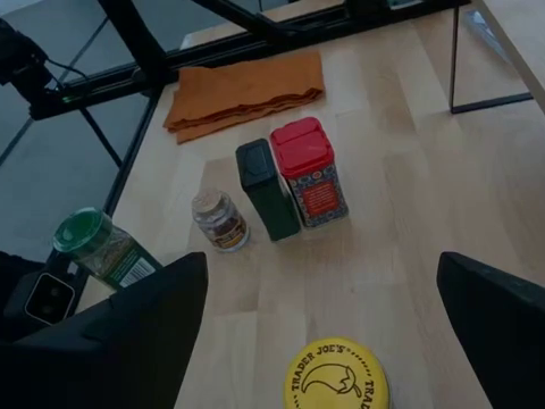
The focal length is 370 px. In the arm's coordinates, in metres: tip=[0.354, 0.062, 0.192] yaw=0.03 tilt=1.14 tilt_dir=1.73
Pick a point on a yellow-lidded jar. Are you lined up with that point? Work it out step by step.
Yellow-lidded jar: at (336, 373)
Where the gripper would land if lowered vertically: (360, 369)
Offset right in the image: about -0.011 m
Offset up in the image: about -0.001 m
Image right, in the arm's axes = (cos(yaw), sin(yaw)) = (cos(0.03), sin(0.03)) = (1.000, 0.030)
Image up, in the arm's axes = (-sin(yaw), cos(yaw)) = (-0.030, 1.000)
Move = offset right * image right + offset up * image up = -0.011 * (1.000, 0.030) + (-0.001) * (-0.030, 1.000) = (-0.011, -0.001) m
Goal = tip + move = (0.354, 0.062) + (-0.011, -0.001) = (0.343, 0.061) m
Distance to move = sqrt((-0.011)^2 + (-0.001)^2) = 0.011 m
Lined up (within 0.02 m)? 0.011 < 0.02, so yes
